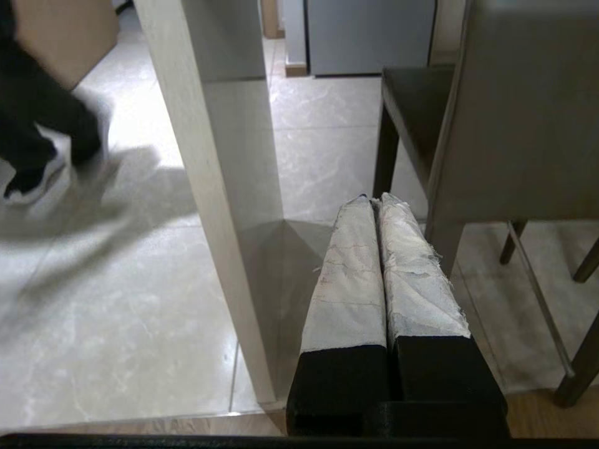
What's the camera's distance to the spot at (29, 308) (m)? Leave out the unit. 1.118
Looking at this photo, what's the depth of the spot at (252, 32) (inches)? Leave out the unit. 29.3
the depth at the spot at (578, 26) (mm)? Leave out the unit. 334
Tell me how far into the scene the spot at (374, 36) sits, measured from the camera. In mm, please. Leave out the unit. 2012
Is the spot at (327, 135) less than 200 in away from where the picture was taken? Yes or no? yes
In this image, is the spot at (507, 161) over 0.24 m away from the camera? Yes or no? yes
